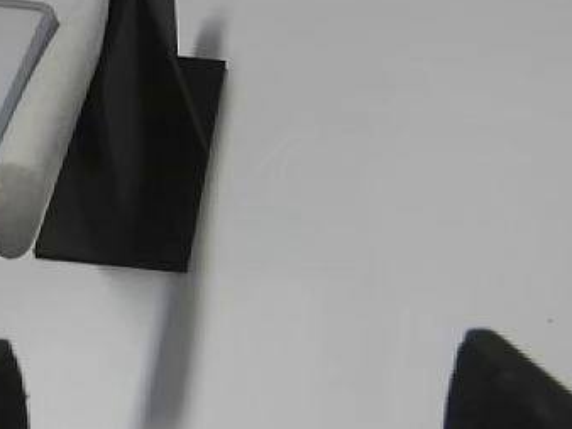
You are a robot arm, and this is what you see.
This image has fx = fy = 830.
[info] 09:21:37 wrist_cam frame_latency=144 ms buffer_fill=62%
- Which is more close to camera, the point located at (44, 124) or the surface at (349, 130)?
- the point located at (44, 124)
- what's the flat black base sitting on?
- it's sitting on a plain white surface.
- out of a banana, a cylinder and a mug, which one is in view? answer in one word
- cylinder
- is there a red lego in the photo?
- no, there's no red lego
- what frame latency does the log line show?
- 144 ms
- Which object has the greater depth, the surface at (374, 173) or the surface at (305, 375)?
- the surface at (374, 173)
